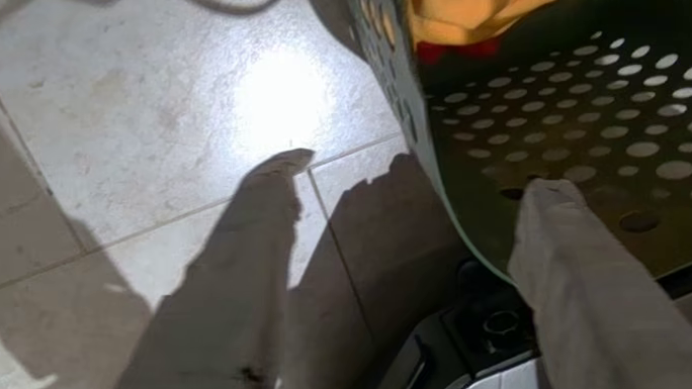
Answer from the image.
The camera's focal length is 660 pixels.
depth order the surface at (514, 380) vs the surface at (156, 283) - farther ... the surface at (156, 283)
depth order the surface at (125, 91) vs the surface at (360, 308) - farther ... the surface at (360, 308)
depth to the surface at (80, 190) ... 580 mm
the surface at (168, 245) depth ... 608 mm
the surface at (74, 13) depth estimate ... 540 mm
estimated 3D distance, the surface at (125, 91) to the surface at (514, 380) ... 393 mm
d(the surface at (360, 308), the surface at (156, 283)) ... 199 mm
